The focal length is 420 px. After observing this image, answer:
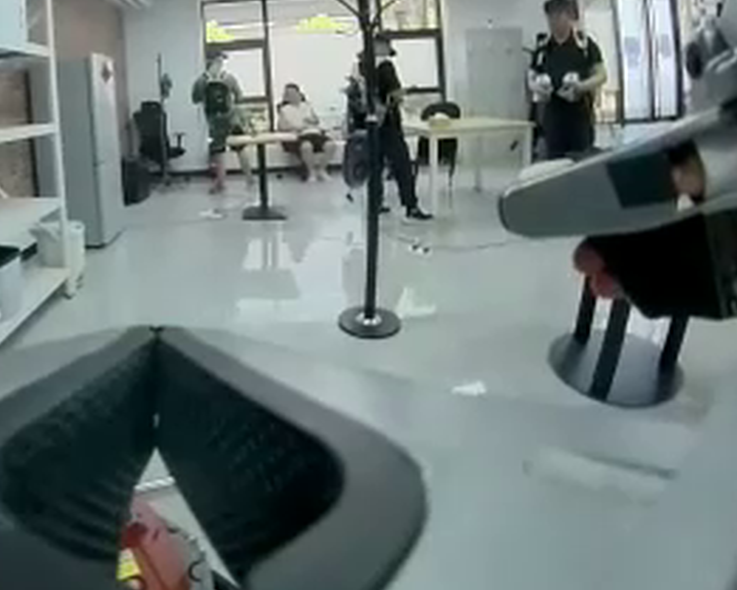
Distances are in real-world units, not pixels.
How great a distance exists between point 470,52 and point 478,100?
0.631 metres

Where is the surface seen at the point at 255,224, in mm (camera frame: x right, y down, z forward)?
(-899, -557, 3515)

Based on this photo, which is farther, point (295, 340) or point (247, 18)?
point (247, 18)

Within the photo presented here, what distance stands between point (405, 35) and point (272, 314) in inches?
186.01

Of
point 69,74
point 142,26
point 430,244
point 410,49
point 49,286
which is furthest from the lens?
point 410,49

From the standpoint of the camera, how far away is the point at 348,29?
16.215 ft

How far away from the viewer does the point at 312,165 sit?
5222 mm

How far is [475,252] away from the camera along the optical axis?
309.2 cm

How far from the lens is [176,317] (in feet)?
6.629

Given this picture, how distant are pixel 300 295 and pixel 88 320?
1.108 metres

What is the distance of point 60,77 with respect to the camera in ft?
6.814

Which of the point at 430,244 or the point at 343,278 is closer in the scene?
the point at 343,278

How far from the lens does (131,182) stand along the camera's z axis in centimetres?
384.4

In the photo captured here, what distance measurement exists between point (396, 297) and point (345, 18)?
4200mm

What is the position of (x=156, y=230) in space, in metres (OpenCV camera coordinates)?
(-1.657, -0.459, 3.193)

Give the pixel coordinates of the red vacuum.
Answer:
(162, 574)

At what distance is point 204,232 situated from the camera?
128.11 inches

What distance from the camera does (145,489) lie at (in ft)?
3.640
